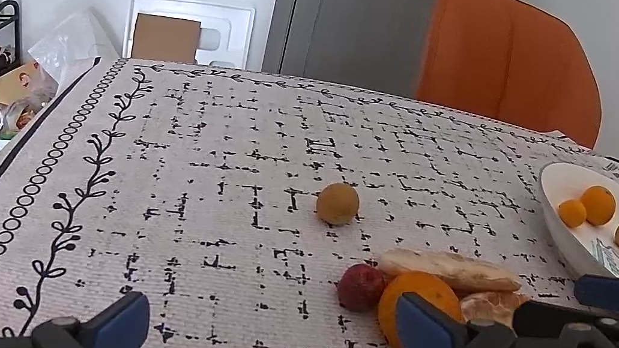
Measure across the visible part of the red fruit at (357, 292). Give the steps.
Actual size ≈ 2.5 cm
Edges: (350, 310), (370, 266)
Size in pixels = √((370 - 350)² + (310 - 266)²) = 48 px
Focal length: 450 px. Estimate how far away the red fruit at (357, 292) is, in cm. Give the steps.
Depth = focal length × actual size / size in pixels = 450 × 2.5 / 48 = 23.4 cm
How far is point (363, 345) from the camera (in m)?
0.208
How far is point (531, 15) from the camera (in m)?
0.761
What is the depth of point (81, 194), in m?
0.253
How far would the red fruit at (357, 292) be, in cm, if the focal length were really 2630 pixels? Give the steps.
Depth = focal length × actual size / size in pixels = 2630 × 2.5 / 48 = 137.0 cm
